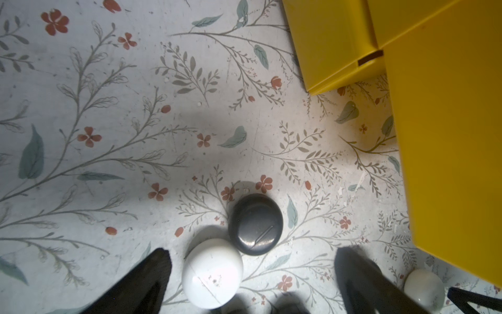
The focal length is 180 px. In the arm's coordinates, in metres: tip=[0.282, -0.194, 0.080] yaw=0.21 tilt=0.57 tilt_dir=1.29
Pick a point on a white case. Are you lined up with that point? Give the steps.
White case: at (211, 273)
Where the gripper would land: (233, 225)
Error right in the image ≈ -0.017 m
Error up in the image ≈ -0.032 m
Image right, in the arm's axes = (cos(yaw), sin(yaw)) = (cos(0.21), sin(0.21)) = (0.978, 0.208)
Image up, in the arm's axes = (-sin(yaw), cos(yaw)) = (-0.208, 0.978)
Move = error right × image right + error up × image up = -0.017 × (0.978, 0.208) + (-0.032) × (-0.208, 0.978) = (-0.010, -0.035) m
Goal = tip + move = (0.282, -0.194) + (-0.010, -0.035) = (0.272, -0.229) m
Length of the move = √((-0.010)² + (-0.035)²) = 0.036 m
Lined up (within 0.02 m)? 0.036 ≥ 0.02, so no
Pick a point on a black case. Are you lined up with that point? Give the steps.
Black case: at (255, 224)
Where the gripper would land: (233, 225)
Error right in the image ≈ 0.018 m
Error up in the image ≈ 0.000 m
Image right, in the arm's axes = (cos(yaw), sin(yaw)) = (cos(0.21), sin(0.21)) = (0.978, 0.208)
Image up, in the arm's axes = (-sin(yaw), cos(yaw)) = (-0.208, 0.978)
Move = error right × image right + error up × image up = 0.018 × (0.978, 0.208) + 0.000 × (-0.208, 0.978) = (0.018, 0.004) m
Goal = tip + move = (0.282, -0.194) + (0.018, 0.004) = (0.300, -0.190) m
Length of the move = √(0.018² + 0.004²) = 0.018 m
Lined up (within 0.02 m)? 0.018 < 0.02, so yes
